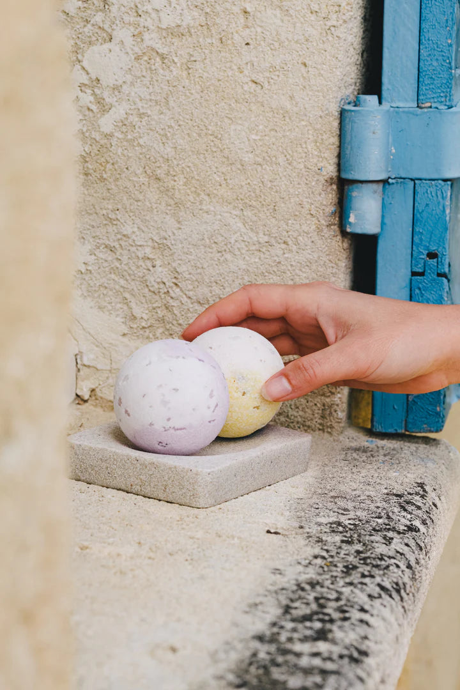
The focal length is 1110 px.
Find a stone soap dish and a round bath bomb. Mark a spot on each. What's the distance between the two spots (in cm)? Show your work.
Stone soap dish: pixel (189, 471), depth ≈ 60.6 cm
Round bath bomb: pixel (170, 397), depth ≈ 61.4 cm
Gap in the image plane ≈ 4.1 cm
Depth gap = 61.4 − 60.6 = 0.8 cm
Straight-line distance = √(gap in the image plane² + depth gap²) = √(4.1² + 0.8²) = 4.2 cm
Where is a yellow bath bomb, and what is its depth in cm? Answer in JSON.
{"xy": [243, 375], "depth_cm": 65.6}
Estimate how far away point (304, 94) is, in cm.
71.4
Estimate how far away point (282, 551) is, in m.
0.564
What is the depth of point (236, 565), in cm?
54.8
